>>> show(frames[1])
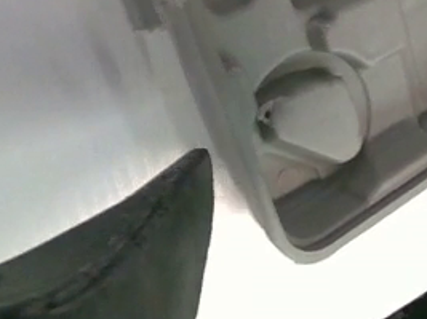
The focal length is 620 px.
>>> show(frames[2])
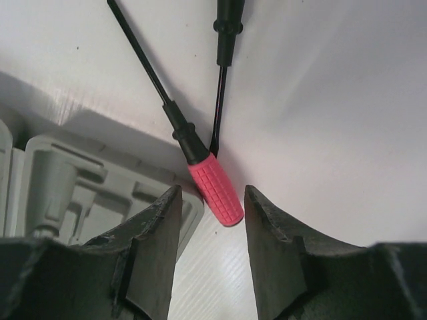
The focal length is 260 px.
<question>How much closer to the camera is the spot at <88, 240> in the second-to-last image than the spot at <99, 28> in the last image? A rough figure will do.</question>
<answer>54 mm</answer>
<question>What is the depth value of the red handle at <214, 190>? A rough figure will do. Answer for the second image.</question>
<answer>182 mm</answer>
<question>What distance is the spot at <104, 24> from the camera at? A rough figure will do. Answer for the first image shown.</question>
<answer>156 mm</answer>
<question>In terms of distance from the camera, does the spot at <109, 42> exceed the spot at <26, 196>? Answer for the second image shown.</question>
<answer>nope</answer>
